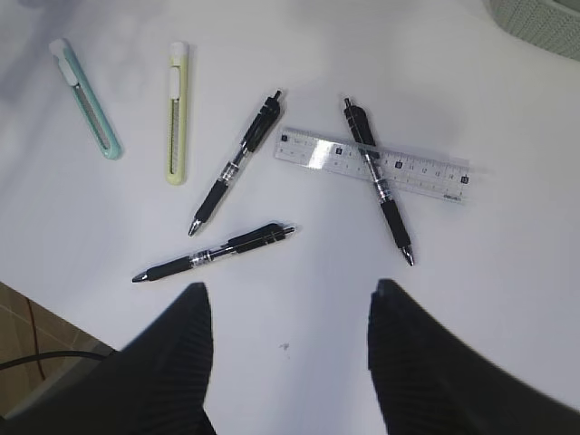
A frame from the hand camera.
Question: From the fingertips, how far forward (along the gripper axis) is the ruler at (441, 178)?
Answer: ~23.1 cm.

Question: How far to the left or right of where the gripper is pointing is the ruler?
Answer: Right: 12.9 cm.

